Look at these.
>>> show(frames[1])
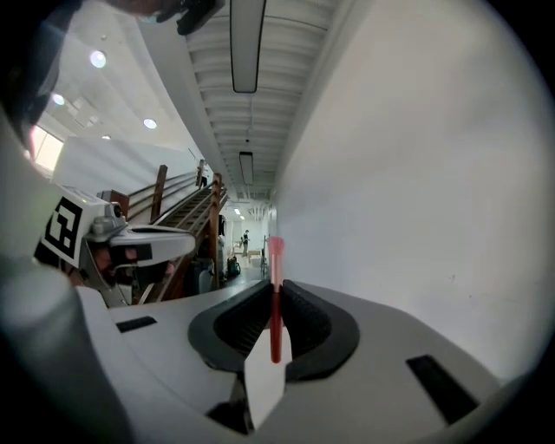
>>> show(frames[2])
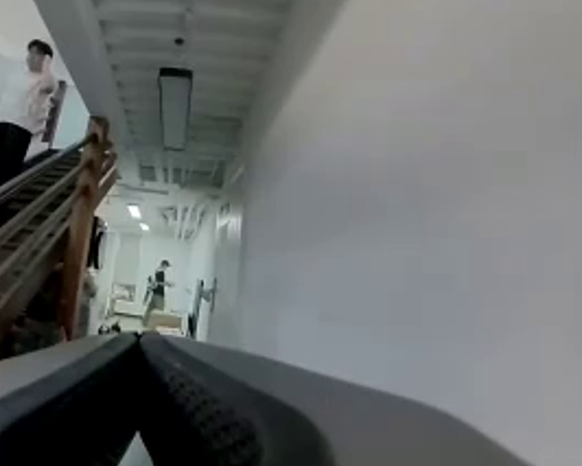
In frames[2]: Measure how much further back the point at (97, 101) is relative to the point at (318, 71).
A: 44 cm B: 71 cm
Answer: B: 71 cm
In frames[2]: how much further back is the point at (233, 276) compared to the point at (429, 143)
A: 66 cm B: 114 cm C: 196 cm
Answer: C: 196 cm
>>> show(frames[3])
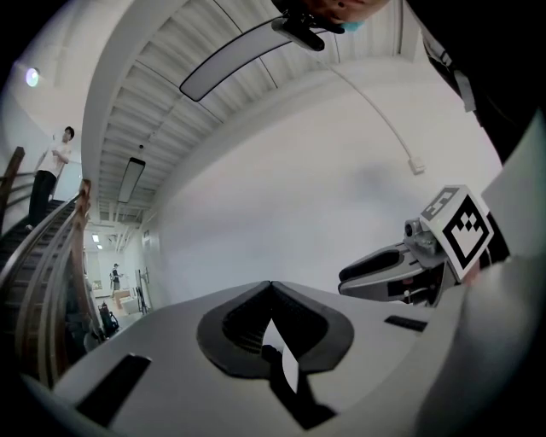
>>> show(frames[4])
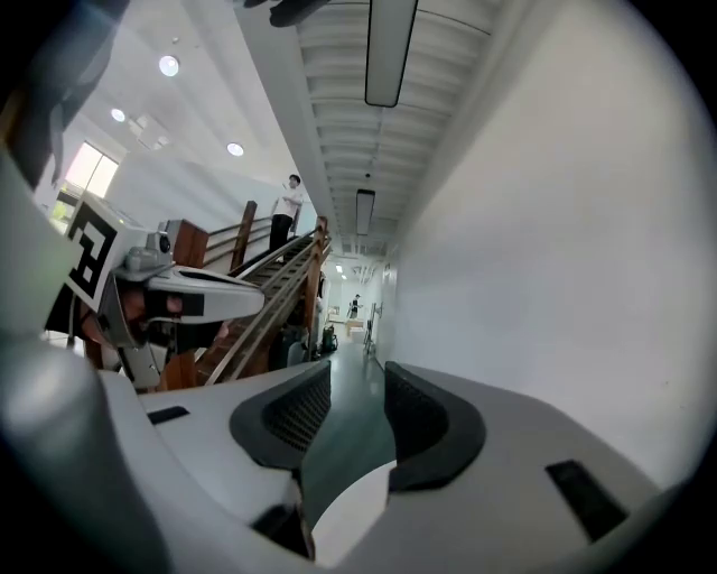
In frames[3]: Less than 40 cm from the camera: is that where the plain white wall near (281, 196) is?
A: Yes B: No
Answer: B: No
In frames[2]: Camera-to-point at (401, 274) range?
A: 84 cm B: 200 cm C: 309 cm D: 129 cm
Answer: A: 84 cm
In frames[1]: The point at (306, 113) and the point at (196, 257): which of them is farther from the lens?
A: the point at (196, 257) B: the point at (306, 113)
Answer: A: the point at (196, 257)
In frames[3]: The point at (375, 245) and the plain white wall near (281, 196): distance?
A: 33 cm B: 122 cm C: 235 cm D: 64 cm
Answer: D: 64 cm
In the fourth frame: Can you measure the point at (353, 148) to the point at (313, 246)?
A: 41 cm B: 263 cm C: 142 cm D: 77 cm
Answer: C: 142 cm
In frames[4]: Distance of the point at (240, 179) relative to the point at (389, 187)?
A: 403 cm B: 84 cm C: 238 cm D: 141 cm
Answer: C: 238 cm
